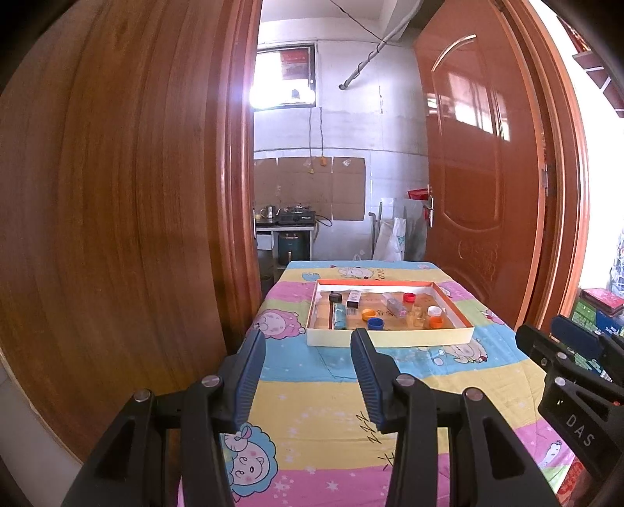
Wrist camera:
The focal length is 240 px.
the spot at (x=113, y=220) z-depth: 0.14m
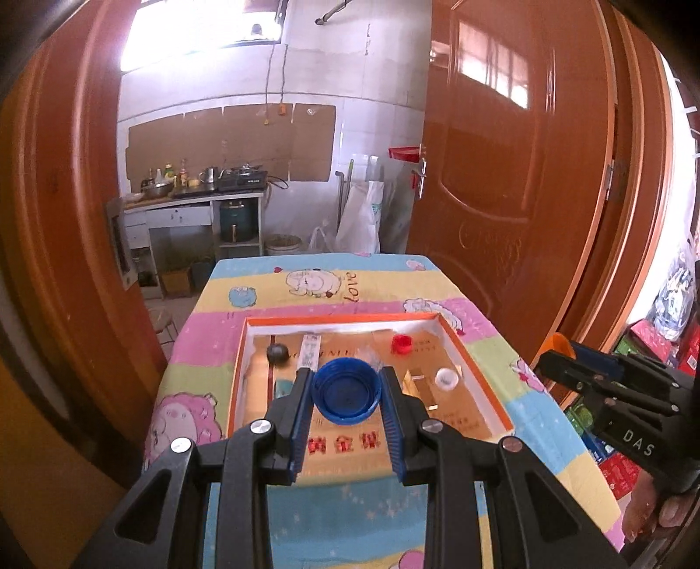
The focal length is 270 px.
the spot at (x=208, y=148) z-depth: 1.65m
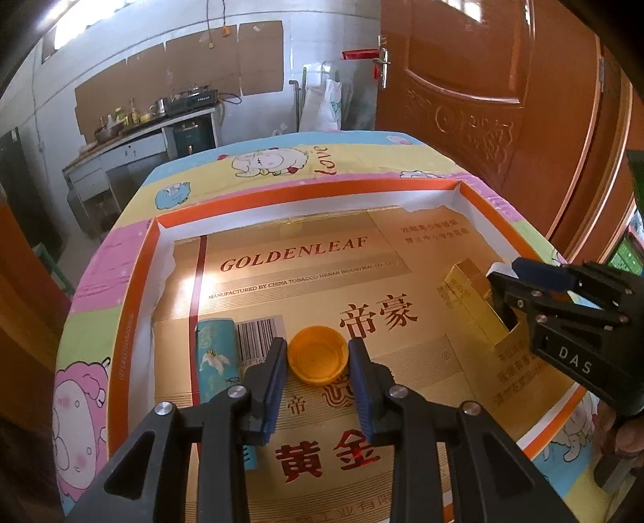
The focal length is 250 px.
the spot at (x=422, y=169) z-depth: 0.31m
